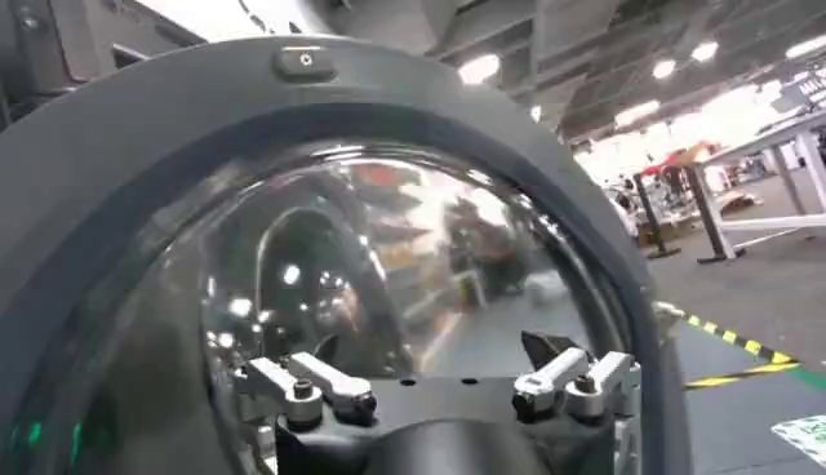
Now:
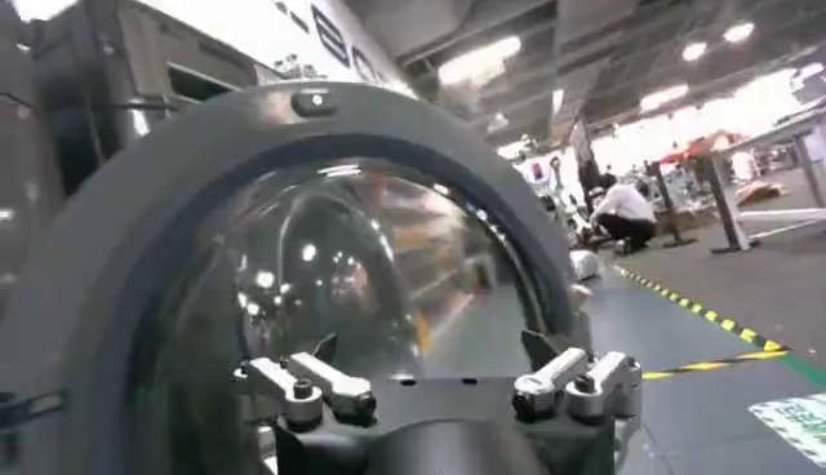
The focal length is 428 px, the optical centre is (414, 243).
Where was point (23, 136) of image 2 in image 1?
out of view
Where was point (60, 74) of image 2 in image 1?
out of view
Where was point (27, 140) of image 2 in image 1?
out of view
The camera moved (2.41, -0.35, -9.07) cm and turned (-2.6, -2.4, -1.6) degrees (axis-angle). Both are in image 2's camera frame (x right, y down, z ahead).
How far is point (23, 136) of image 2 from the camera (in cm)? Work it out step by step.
In image 1: out of view, so can't triangulate
Depth: about 37.2 cm
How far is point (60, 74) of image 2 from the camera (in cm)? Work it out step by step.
In image 1: out of view, so can't triangulate
Depth: about 44.0 cm
